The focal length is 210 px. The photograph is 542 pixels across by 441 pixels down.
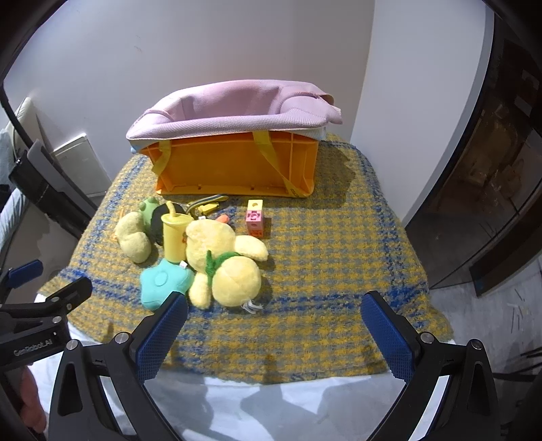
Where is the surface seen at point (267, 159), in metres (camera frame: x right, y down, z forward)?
(-0.015, -0.102, 0.297)

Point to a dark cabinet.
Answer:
(491, 170)

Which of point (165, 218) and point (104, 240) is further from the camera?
point (104, 240)

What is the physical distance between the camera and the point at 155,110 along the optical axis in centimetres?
27.6

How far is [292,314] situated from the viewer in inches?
9.30

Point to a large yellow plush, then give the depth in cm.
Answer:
(224, 265), 22.3 cm

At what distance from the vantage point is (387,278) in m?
0.261

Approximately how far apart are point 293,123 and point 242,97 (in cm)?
20.1

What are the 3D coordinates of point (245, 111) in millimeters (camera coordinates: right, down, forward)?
(-67, -241, 378)

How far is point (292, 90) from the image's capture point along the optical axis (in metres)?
0.325

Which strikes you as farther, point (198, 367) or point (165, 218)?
point (165, 218)

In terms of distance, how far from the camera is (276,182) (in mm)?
344

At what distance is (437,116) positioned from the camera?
0.767 ft

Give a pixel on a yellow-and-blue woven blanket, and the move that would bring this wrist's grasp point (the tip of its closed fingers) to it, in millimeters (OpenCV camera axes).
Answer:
(322,271), offset (58, 21, 141)

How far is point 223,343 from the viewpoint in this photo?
211 mm

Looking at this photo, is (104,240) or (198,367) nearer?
(198,367)

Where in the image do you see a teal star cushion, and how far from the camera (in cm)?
[163, 282], 22.4 cm

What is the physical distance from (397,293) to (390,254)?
63 mm

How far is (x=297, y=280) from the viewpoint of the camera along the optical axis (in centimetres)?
26.2

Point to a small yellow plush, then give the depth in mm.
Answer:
(134, 241), 247 mm

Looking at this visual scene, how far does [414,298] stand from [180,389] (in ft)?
1.071

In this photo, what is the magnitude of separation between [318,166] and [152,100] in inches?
24.28

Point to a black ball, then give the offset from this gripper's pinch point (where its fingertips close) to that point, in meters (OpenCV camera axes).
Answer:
(158,221), offset (-0.165, -0.047, 0.123)
